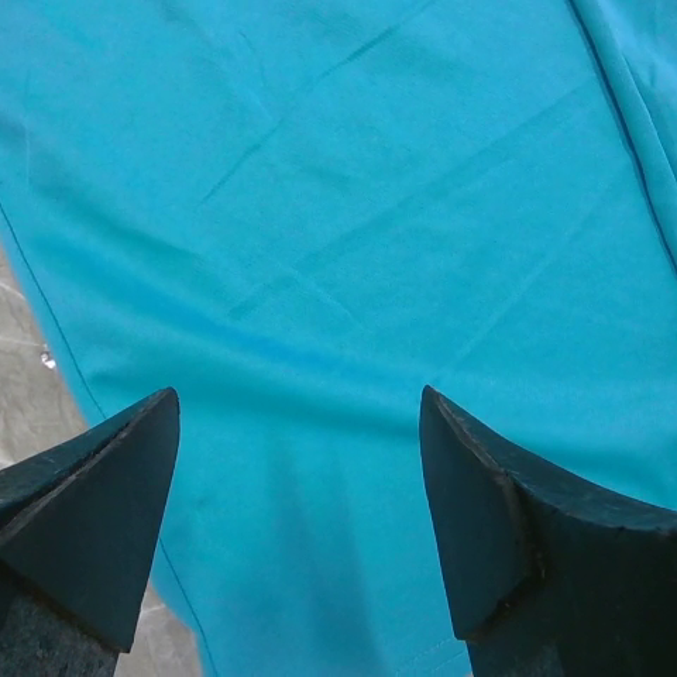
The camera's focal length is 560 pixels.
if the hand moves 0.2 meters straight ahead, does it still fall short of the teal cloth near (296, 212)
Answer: no
